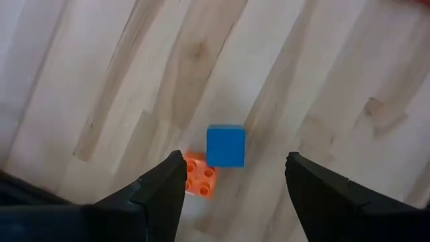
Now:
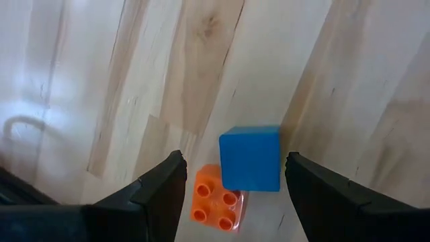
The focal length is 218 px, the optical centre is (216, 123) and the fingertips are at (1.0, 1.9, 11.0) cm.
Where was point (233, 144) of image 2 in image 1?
[216, 136]
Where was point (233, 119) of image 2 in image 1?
[210, 119]
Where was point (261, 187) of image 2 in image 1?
[232, 164]
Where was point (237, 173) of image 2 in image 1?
[217, 155]
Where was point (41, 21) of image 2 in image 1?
[34, 18]
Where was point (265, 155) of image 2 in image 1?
[236, 144]
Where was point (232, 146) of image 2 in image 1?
[215, 137]
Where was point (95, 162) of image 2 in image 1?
[83, 147]
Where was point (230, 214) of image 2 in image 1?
[208, 183]
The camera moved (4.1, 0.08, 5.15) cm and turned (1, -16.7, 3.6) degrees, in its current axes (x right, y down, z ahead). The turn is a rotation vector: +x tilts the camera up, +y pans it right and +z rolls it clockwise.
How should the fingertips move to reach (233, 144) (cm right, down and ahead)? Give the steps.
In image 1: (216, 136)
Lens distortion: small
Without the rotation = (216, 136) rotated by (-1, 16.7, -3.6) degrees = (282, 138)
Parallax in x = 282 - 233 = 49 px
Pixels from centre = 282 - 216 = 66 px
Depth = (focal length * move right - pixels from centre * move ahead) / parallax = (218 * 4.1 - 66 * 5.15) / 49 = (893.8 - 339.9) / 49 = 553.9 / 49 = 11.3 cm
Right of the camera = (x - centre x) * depth / focal length = (233 - 216) * 11.3 / 218 = 0.9 cm
Down from the camera = (y - centre y) * depth / focal length = (144 - 123) * 11.3 / 218 = 1.1 cm
From the fingertips = (right, down, depth) - fingertips = (0.9, 1.1, 11.3) - (1.0, 1.9, 11.0) = (-0.1, -0.8, 0.3) cm
Between the fingers? maybe
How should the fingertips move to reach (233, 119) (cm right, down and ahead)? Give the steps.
In image 1: (210, 119)
Lens distortion: small
Without the rotation = (210, 119) rotated by (-1, 16.7, -3.6) degrees = (275, 121)
Parallax in x = 275 - 233 = 42 px
Pixels from centre = 275 - 216 = 59 px
Depth = (focal length * move right - pixels from centre * move ahead) / parallax = (218 * 4.1 - 59 * 5.15) / 42 = (893.8 - 303.85) / 42 = 589.95 / 42 = 14.0 cm
Right of the camera = (x - centre x) * depth / focal length = (233 - 216) * 14.0 / 218 = 1.1 cm
Down from the camera = (y - centre y) * depth / focal length = (119 - 123) * 14.0 / 218 = -0.3 cm
From the fingertips = (right, down, depth) - fingertips = (1.1, -0.3, 14.0) - (1.0, 1.9, 11.0) = (0.1, -2.2, 3.0) cm
Between the fingers? no
